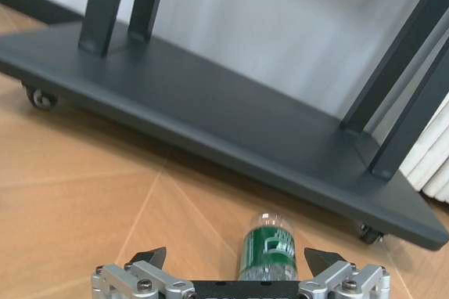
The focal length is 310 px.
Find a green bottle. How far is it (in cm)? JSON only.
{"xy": [269, 247], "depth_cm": 31.0}
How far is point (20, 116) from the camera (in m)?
0.42
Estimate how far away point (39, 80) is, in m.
0.37
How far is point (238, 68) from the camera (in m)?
0.78
